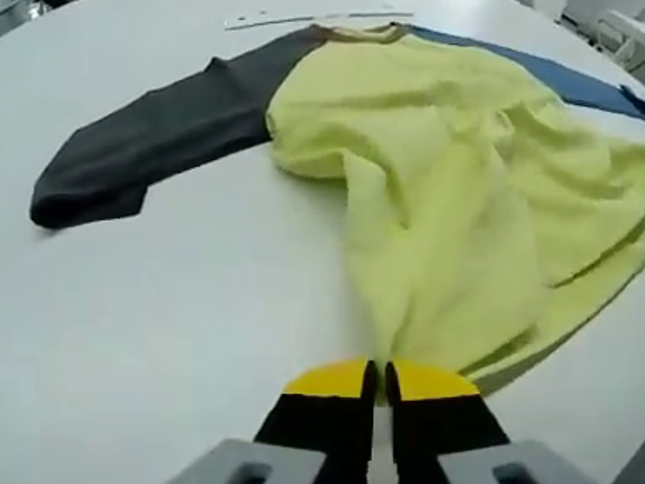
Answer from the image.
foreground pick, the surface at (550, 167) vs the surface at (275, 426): the surface at (275, 426)
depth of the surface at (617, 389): 14.1 cm
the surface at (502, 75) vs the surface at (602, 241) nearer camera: the surface at (602, 241)
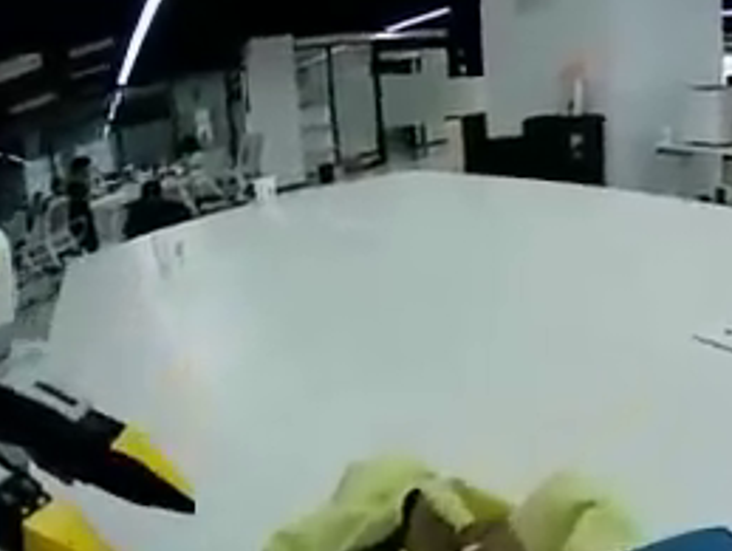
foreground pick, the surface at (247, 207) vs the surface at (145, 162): the surface at (247, 207)
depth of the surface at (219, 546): 32.0 cm
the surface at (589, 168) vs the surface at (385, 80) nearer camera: the surface at (589, 168)
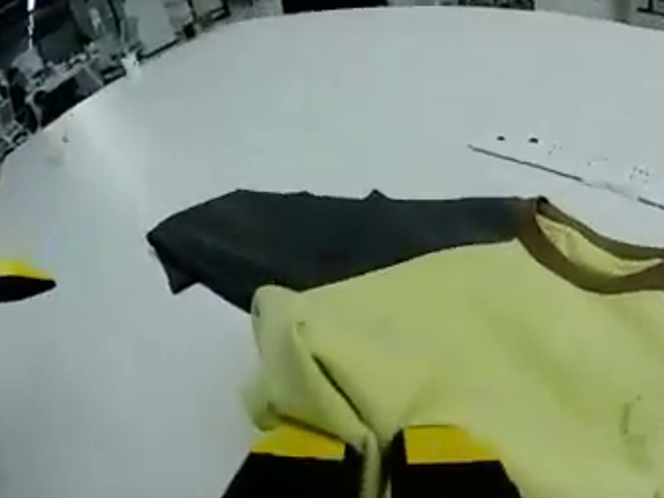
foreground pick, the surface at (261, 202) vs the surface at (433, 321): the surface at (433, 321)
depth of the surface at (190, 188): 49.1 cm
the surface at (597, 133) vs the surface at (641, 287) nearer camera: the surface at (641, 287)
